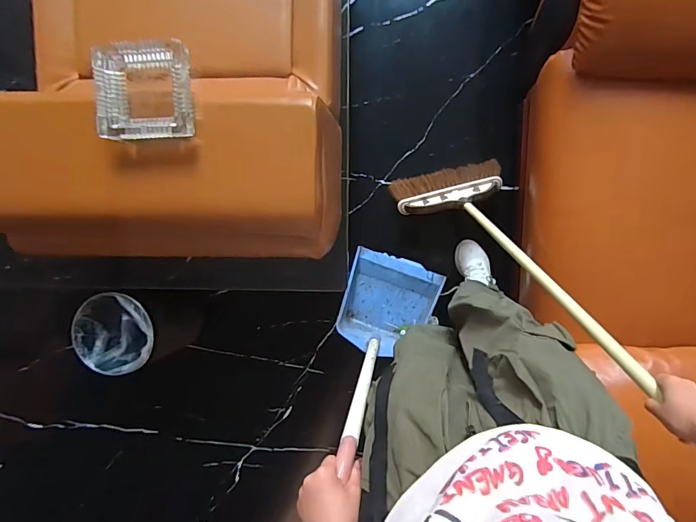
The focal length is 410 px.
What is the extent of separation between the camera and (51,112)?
3.254 ft

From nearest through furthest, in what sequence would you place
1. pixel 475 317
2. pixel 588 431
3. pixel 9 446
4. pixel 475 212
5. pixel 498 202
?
pixel 588 431, pixel 475 317, pixel 475 212, pixel 498 202, pixel 9 446

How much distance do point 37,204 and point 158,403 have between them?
2.403ft

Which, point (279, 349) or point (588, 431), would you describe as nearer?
point (588, 431)

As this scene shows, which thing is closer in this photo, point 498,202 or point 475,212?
point 475,212

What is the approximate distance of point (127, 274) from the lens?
5.481 ft

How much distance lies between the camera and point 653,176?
854 mm

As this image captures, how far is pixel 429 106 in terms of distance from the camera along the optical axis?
4.043 feet

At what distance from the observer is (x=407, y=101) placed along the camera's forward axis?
1245 mm

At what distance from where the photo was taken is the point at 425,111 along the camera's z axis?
1.236 m

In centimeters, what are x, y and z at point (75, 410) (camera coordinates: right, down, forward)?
(-93.4, 51.7, 153.5)

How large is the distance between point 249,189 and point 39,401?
45.93 inches

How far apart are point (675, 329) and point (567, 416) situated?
656mm

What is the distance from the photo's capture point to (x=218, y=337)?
4.544ft

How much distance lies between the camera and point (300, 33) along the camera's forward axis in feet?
3.461

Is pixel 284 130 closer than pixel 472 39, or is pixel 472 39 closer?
pixel 284 130

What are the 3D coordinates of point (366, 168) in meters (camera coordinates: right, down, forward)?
(0.063, -0.288, 1.279)

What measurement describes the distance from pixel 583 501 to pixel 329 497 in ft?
0.903

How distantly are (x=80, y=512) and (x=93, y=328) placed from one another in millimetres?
720

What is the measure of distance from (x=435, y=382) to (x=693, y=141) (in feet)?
2.575

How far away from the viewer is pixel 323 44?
3.352 ft

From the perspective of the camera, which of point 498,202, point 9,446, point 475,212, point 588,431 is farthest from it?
point 9,446

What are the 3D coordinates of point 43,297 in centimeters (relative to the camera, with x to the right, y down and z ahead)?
(-97.7, 11.9, 144.3)
